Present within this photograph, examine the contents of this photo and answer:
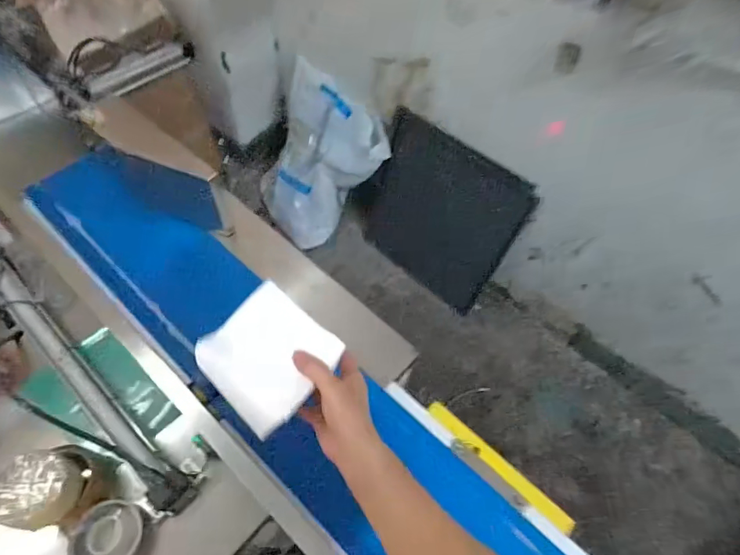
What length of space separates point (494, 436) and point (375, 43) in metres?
1.405

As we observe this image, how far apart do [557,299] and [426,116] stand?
2.379 ft

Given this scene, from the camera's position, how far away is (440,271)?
63.45 inches

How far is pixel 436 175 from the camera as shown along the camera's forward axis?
150.4 centimetres

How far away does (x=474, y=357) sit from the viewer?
5.288 feet

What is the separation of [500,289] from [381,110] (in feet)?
2.385

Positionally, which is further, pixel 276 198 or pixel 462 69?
pixel 276 198

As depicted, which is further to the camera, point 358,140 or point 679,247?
point 358,140

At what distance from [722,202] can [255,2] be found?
4.780 feet

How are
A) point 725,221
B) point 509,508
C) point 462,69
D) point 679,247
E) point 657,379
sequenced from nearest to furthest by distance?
point 509,508, point 725,221, point 679,247, point 462,69, point 657,379

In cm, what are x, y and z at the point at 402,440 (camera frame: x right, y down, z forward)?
(5.1, 25.9, 69.2)

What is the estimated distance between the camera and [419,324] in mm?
1687

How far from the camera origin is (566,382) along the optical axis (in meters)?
1.463

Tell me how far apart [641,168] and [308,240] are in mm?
1078

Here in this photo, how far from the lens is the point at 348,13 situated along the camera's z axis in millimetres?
1397

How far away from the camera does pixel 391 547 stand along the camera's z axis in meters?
0.418

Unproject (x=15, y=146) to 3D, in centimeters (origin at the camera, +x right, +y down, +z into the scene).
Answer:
(-81.8, -30.2, 100.9)

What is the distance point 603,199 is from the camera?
119.2 cm

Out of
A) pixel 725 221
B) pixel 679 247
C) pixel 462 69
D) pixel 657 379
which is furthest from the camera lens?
pixel 657 379

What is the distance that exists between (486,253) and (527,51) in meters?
0.619

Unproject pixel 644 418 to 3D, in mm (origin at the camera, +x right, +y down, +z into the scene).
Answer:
(936, 482, 1491)

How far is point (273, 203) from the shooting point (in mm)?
1646
